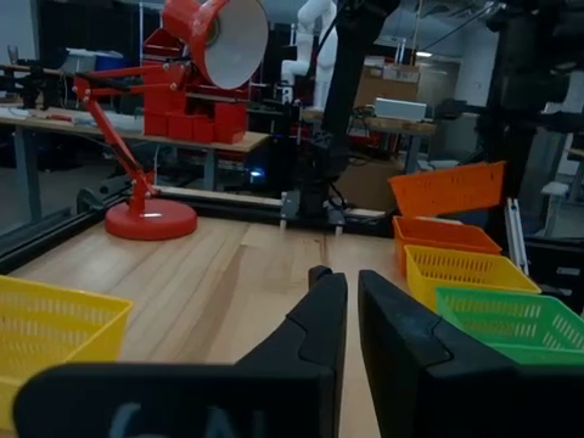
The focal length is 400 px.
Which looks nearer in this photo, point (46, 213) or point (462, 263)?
point (462, 263)

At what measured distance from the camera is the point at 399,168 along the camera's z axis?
2.65m

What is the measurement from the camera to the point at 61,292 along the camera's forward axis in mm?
367

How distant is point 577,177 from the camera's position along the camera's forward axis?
10.619ft

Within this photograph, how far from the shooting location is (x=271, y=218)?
2.587 ft

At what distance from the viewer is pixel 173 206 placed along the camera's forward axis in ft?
2.39

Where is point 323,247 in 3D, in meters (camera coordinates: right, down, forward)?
(0.056, 0.051, 0.695)

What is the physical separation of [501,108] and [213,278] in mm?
447

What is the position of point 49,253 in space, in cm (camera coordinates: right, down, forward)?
(-33.6, 4.9, 57.0)

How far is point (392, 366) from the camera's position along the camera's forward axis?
0.07m

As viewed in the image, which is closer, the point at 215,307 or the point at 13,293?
the point at 13,293

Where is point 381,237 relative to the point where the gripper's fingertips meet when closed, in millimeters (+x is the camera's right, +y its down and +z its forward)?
(162, 18, 671)

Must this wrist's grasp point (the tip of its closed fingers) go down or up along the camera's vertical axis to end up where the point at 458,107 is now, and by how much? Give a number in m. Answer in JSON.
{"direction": "up", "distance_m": 0.170}

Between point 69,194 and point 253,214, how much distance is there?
9.240 ft

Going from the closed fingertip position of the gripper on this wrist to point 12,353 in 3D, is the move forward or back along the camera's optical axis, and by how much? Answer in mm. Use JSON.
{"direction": "forward", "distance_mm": 263}

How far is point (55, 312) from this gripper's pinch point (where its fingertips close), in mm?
358

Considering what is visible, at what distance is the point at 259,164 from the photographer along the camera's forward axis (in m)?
3.12

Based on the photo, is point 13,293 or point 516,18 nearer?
point 13,293

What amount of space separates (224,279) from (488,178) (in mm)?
409

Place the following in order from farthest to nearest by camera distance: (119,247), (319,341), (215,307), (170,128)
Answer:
(170,128) > (119,247) > (215,307) > (319,341)

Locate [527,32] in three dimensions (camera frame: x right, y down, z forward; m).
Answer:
(0.300, -0.238, 0.478)

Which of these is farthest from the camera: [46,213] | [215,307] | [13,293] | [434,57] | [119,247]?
[434,57]

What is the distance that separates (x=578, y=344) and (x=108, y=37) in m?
4.69

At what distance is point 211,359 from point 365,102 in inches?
96.85

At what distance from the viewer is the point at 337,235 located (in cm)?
76.8

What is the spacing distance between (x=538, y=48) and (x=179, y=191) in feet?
2.28

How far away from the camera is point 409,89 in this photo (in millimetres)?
2578
